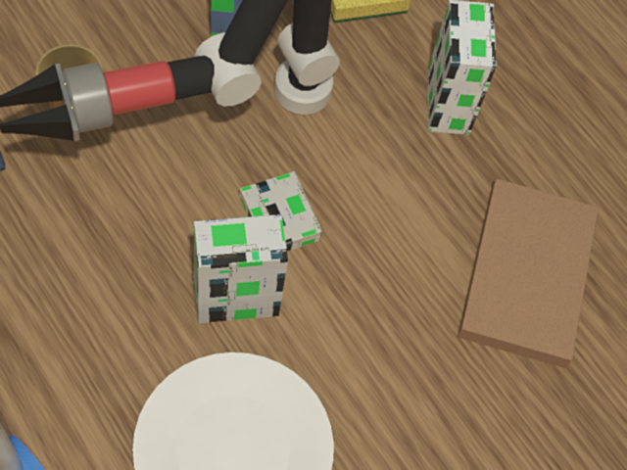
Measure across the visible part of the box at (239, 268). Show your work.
True size ≈ 10.2 cm
Edges: (194, 272), (286, 265)
Size in the image = √((286 − 194)² + (272 − 265)²) = 92 px
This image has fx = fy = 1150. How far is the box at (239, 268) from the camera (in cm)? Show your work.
Distance from the camera = focal length × true size ÷ size in the image = 1150 × 10.2 ÷ 92 = 127.5 cm
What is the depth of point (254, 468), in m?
1.315
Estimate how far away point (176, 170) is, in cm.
149.2
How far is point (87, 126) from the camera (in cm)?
131.1
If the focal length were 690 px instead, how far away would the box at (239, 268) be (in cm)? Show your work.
Distance from the camera = focal length × true size ÷ size in the image = 690 × 10.2 ÷ 92 = 76.5 cm
